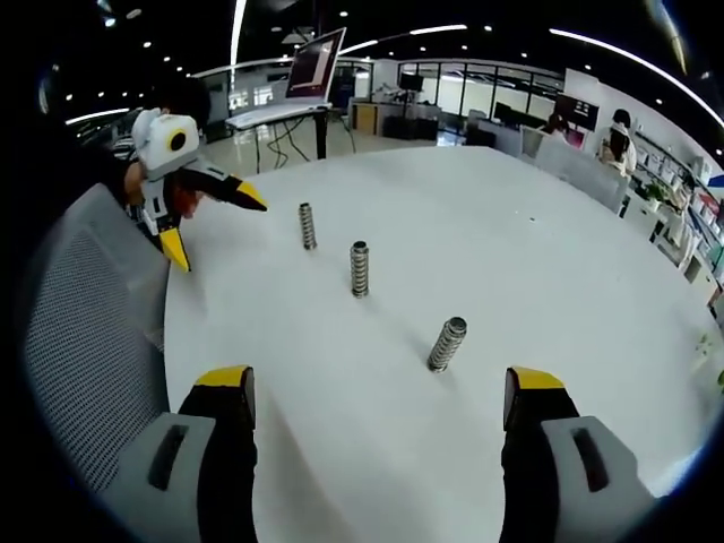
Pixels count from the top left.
[INFO] depth to the surface at <261, 75>: 3.38 m.
[INFO] depth to the surface at <404, 109>: 3.92 m.
[INFO] deeper object, the surface at <417, 384> vs the surface at <480, 213>: The surface at <480, 213>.
